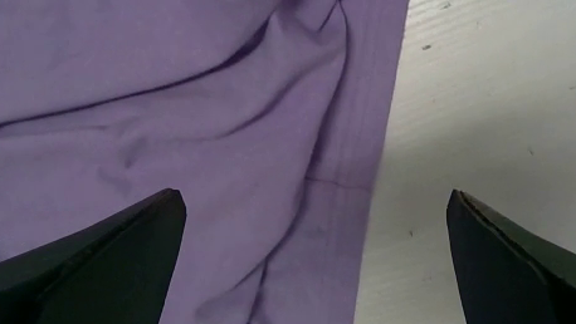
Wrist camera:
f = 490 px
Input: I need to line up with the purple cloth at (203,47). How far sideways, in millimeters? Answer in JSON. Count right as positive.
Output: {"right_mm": -63}
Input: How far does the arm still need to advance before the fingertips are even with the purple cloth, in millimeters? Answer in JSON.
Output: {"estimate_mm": 119}
